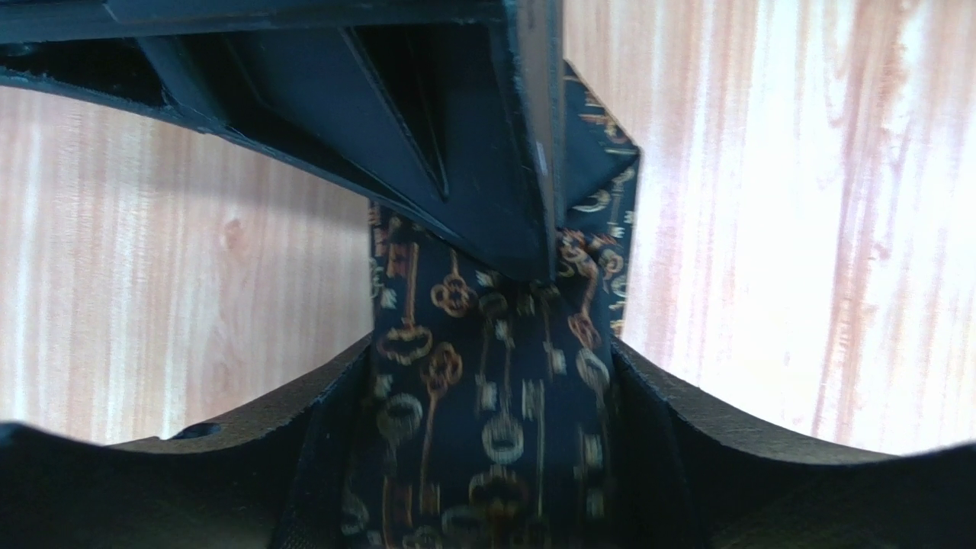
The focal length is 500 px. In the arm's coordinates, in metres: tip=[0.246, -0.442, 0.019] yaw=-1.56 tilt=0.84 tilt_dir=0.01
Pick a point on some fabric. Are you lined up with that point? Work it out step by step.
Fabric: at (483, 458)
Spot straight below the gripper: (492, 342)
Error right in the picture ≈ -0.001 m
Error up in the picture ≈ -0.018 m
Picture right, in the arm's axes = (cos(yaw), sin(yaw)) = (cos(-1.56), sin(-1.56)) = (0.011, -1.000)
Picture up, in the arm's axes = (-sin(yaw), cos(yaw)) = (1.000, 0.011)
Move = error right × picture right + error up × picture up = -0.001 × (0.011, -1.000) + (-0.018) × (1.000, 0.011) = (-0.018, 0.001) m
New position = tip + move = (0.246, -0.442) + (-0.018, 0.001) = (0.228, -0.441) m
Distance to move = √((-0.018)² + 0.001²) = 0.018 m
Lined up (within 0.02 m)? 0.018 < 0.02, so yes
